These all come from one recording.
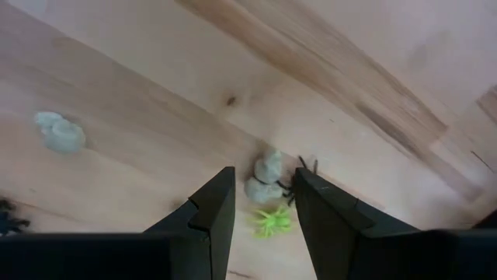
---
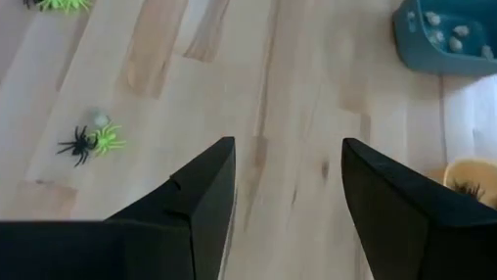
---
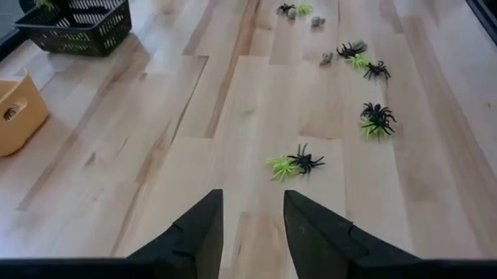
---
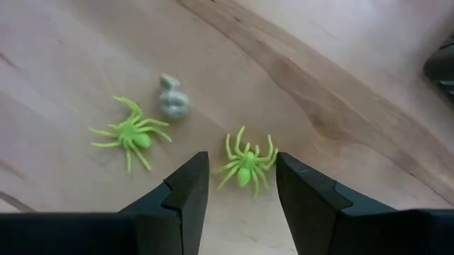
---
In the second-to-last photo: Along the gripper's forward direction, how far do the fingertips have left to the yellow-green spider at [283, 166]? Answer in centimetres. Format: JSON {"answer_cm": 14.3}
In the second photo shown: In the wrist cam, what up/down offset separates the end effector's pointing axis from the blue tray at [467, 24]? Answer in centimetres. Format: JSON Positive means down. {"down_cm": -0.5}
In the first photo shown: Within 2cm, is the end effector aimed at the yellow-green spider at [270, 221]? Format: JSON {"answer": false}
